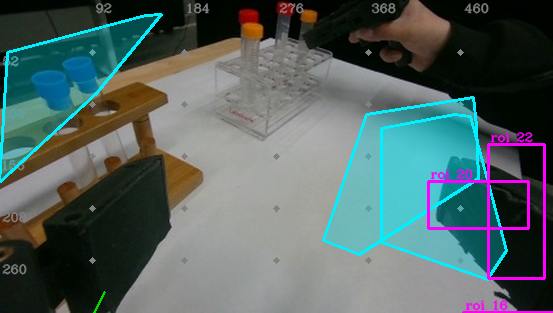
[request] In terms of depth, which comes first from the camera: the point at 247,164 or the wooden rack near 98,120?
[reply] the wooden rack near 98,120
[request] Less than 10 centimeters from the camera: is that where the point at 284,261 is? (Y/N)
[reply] N
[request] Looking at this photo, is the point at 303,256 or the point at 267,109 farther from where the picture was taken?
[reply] the point at 267,109
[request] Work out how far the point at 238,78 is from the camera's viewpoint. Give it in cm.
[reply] 46.8 centimeters
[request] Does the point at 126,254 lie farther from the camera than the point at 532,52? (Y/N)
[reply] N
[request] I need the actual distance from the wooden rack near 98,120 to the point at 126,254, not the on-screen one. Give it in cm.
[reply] 16.3 centimeters
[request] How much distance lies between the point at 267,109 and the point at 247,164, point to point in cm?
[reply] 7.5 centimeters
